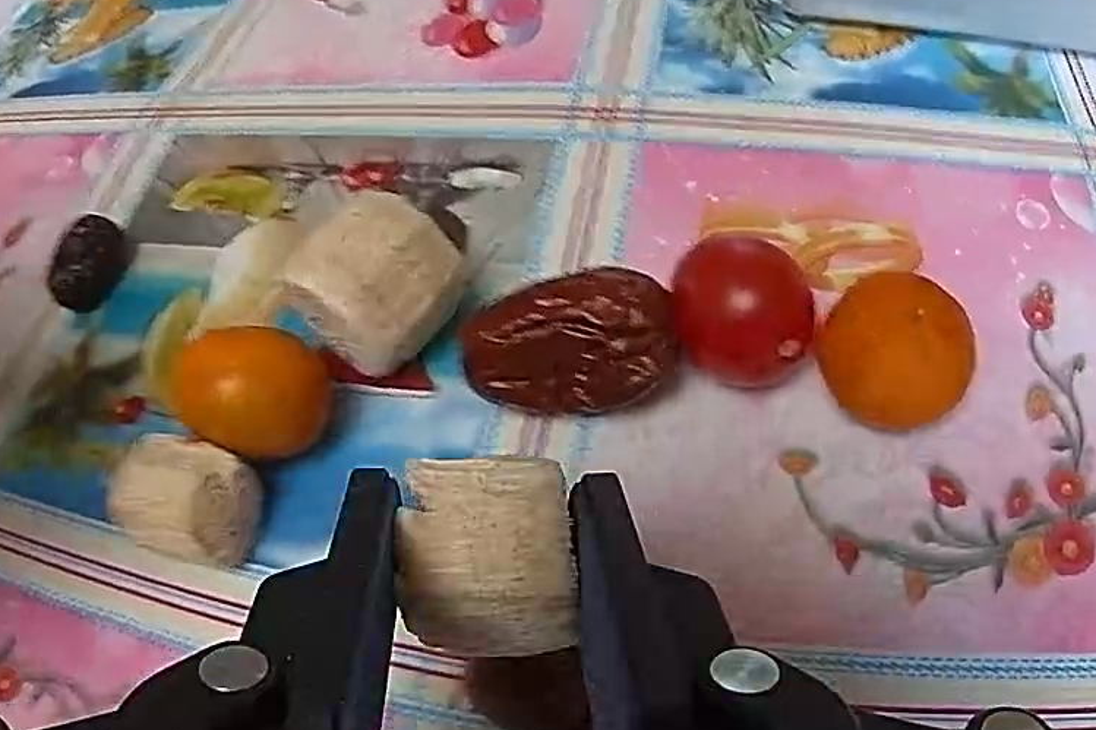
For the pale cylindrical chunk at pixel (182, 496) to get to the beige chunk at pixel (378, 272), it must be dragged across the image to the right.
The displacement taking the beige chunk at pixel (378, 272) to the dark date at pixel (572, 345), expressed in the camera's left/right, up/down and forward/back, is 0.039 m to the right, 0.014 m down and 0.011 m back.
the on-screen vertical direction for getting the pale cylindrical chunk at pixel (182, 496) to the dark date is up
